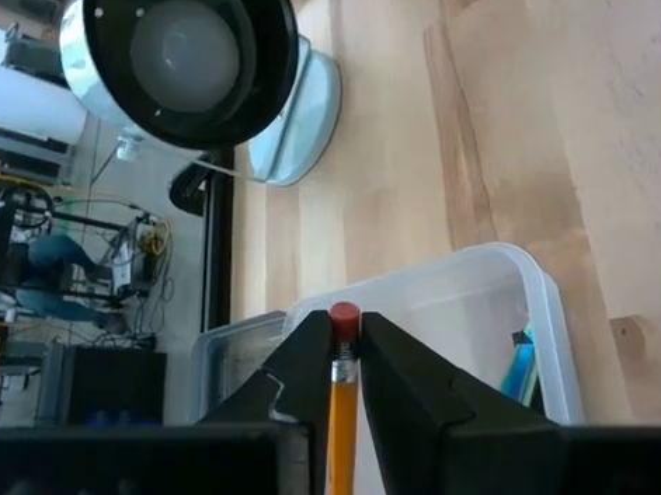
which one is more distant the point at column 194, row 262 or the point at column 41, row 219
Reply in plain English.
I'd go with the point at column 41, row 219.

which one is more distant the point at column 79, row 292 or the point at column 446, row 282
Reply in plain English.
I'd go with the point at column 79, row 292.

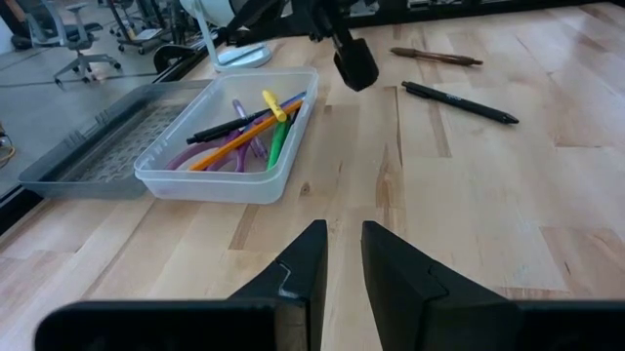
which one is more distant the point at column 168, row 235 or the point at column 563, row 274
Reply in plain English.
I'd go with the point at column 168, row 235.

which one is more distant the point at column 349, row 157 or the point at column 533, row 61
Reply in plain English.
I'd go with the point at column 533, row 61.

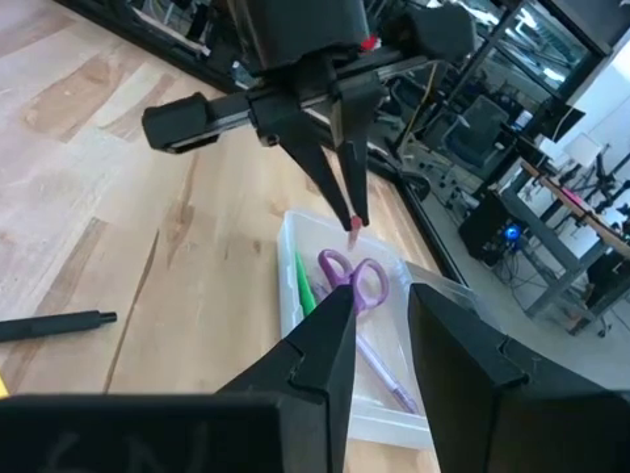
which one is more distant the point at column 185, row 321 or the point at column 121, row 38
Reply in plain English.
I'd go with the point at column 121, row 38.

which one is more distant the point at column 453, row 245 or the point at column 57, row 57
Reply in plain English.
I'd go with the point at column 453, row 245.

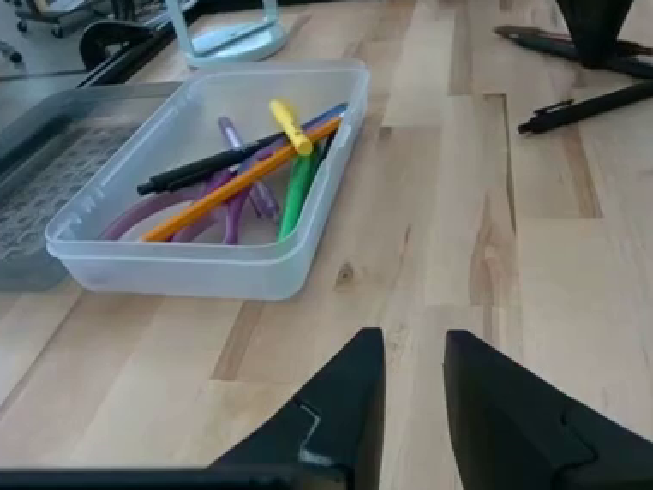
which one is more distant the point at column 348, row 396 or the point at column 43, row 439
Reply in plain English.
I'd go with the point at column 43, row 439.

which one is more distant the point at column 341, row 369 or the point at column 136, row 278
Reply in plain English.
I'd go with the point at column 136, row 278.

